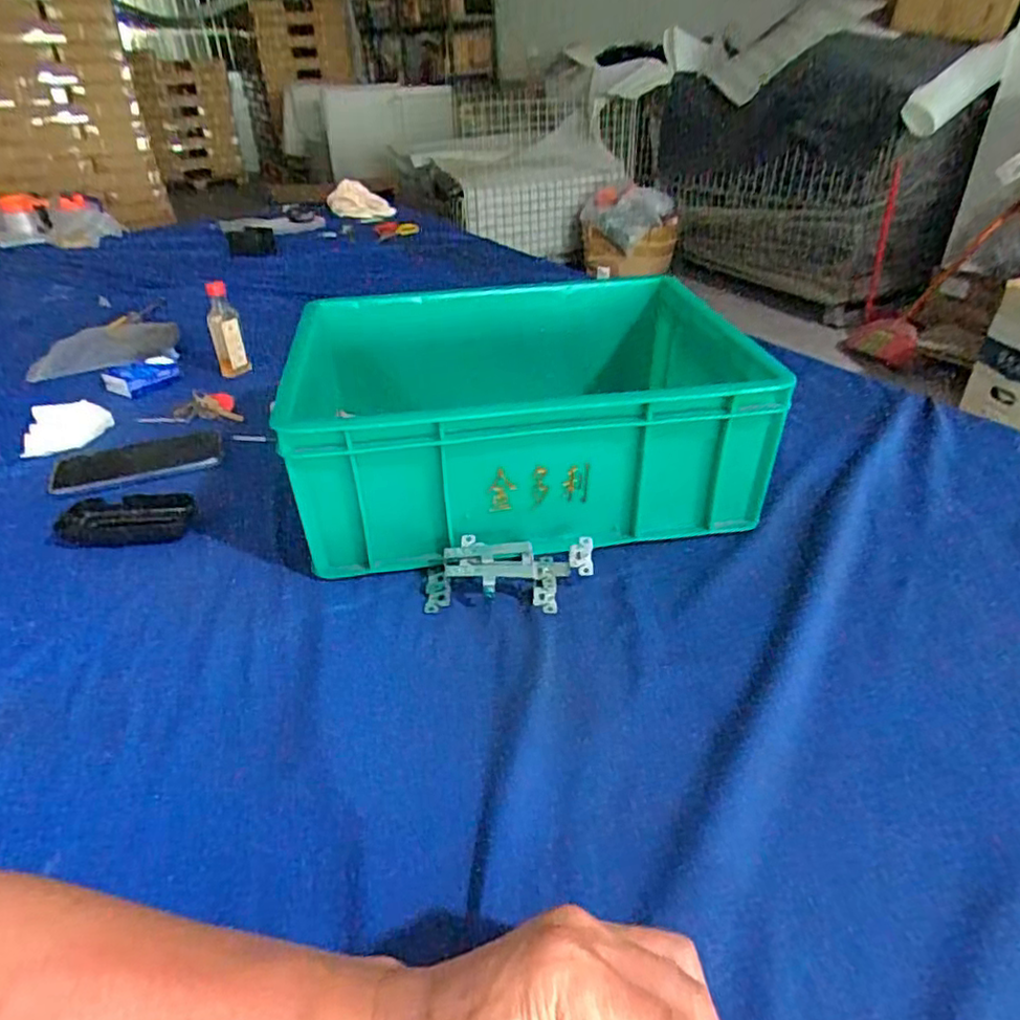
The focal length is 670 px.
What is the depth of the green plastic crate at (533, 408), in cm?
64.8
